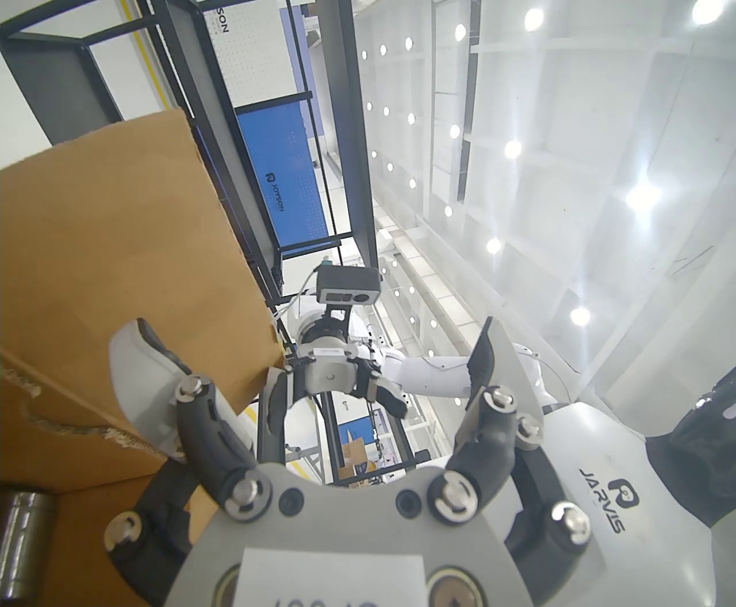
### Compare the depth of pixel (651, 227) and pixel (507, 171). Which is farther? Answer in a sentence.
Of pixel (651, 227) and pixel (507, 171), the one sitting further away is pixel (507, 171).

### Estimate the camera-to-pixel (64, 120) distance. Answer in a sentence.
From the lens, pixel (64, 120) is about 0.59 m away.

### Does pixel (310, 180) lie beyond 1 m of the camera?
yes

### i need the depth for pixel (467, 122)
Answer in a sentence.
Pixel (467, 122) is at a depth of 5.42 m.

